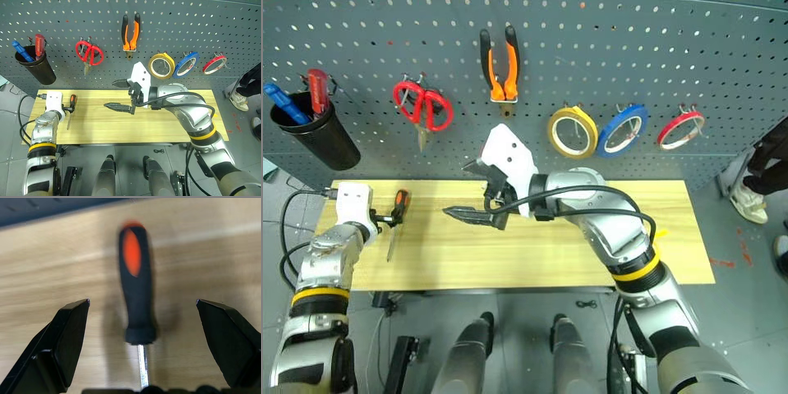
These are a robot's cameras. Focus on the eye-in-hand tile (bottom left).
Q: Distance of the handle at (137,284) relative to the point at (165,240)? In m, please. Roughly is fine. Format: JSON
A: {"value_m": 0.05}
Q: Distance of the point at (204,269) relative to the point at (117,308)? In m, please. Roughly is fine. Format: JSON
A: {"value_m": 0.07}
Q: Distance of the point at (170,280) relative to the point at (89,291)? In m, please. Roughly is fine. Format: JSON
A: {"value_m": 0.07}
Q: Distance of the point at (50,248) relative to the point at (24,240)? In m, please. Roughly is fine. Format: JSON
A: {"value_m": 0.04}
